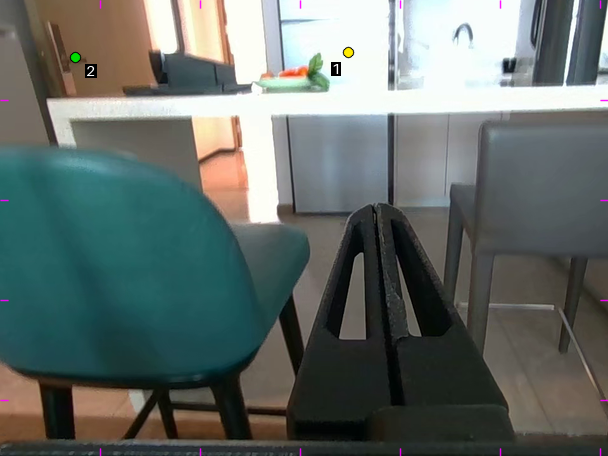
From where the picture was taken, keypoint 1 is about 2.29 metres away.
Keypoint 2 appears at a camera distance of 2.43 metres.
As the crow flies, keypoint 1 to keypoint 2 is 1.55 metres.
